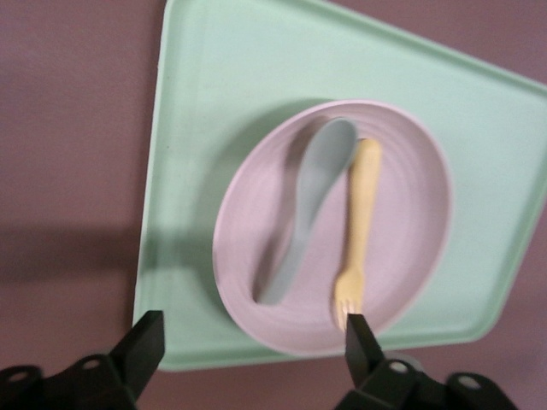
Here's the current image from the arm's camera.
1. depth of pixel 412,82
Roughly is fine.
24 cm.
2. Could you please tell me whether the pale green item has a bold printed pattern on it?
No, it looks plain, with no bold printed pattern.
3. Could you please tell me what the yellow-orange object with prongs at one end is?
It is a fork.
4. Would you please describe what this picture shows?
A grey spoon and a yellow-orange fork rest on a pink plate, which sits on a pale green tray on a brownish-pink surface, with black gripper fingers at the bottom edge.
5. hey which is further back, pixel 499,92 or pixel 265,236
Pixel 499,92.
